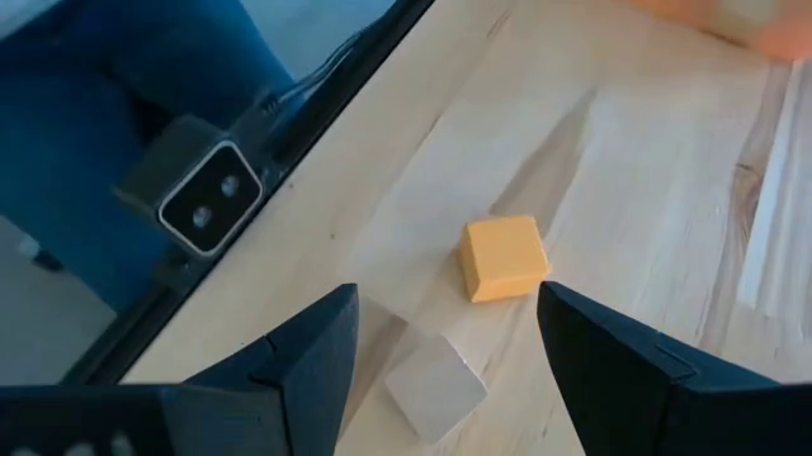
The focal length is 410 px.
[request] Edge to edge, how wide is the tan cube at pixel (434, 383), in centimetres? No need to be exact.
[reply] Approximately 3 cm
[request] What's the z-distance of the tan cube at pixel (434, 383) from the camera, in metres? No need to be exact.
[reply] Approximately 0.15 m
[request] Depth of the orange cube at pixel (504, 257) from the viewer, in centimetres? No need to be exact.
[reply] Approximately 17 cm
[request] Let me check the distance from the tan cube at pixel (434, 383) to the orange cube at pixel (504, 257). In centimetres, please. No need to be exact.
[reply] Approximately 6 cm
